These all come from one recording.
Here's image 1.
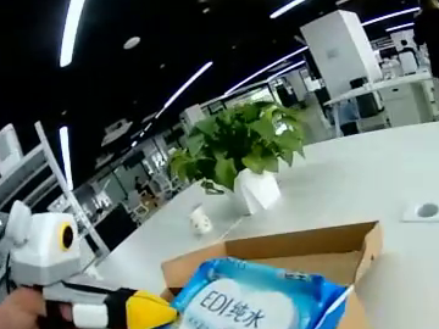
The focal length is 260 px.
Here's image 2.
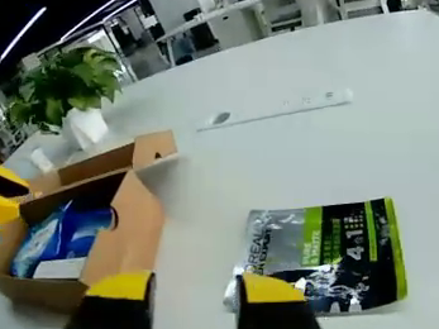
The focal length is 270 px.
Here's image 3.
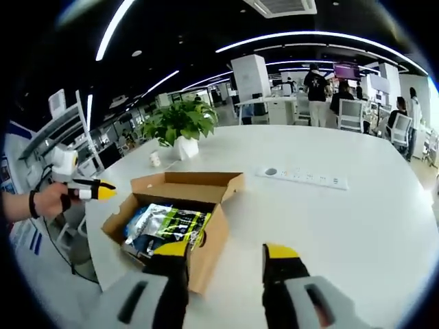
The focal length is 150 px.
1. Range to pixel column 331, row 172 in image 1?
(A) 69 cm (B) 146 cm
(A) 69 cm
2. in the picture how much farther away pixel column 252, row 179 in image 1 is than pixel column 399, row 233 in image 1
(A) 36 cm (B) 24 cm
(A) 36 cm
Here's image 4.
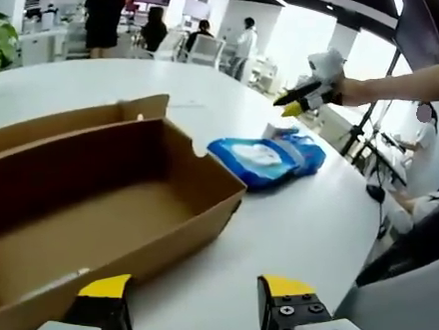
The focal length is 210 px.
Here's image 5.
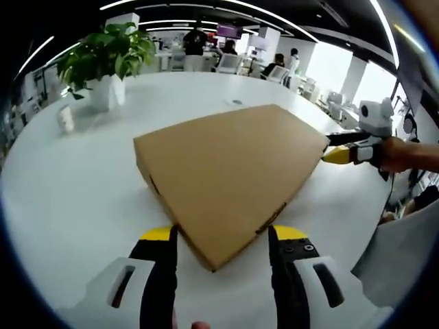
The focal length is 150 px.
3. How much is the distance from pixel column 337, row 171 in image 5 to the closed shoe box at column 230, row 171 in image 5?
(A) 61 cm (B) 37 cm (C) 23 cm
(B) 37 cm
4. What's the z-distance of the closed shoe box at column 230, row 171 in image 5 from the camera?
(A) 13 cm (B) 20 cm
(A) 13 cm
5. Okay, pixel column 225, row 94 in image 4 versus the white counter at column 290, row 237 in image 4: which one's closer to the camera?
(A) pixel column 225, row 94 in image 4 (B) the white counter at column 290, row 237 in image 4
(B) the white counter at column 290, row 237 in image 4
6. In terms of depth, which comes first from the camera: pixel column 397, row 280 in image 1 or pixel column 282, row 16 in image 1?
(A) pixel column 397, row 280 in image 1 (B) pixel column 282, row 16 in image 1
(A) pixel column 397, row 280 in image 1
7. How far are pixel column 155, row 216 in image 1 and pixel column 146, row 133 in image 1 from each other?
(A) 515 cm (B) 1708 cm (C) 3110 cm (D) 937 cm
(A) 515 cm
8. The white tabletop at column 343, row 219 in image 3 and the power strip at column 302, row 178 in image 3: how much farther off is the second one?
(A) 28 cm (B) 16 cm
(B) 16 cm
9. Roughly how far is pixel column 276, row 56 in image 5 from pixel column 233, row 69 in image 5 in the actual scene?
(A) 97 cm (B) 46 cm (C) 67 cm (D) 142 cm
(A) 97 cm
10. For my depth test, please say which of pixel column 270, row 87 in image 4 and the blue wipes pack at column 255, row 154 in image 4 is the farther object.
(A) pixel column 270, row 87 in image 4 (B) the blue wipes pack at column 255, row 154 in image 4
(A) pixel column 270, row 87 in image 4
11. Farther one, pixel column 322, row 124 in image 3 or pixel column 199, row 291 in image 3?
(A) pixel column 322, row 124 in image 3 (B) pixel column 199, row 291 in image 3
(A) pixel column 322, row 124 in image 3
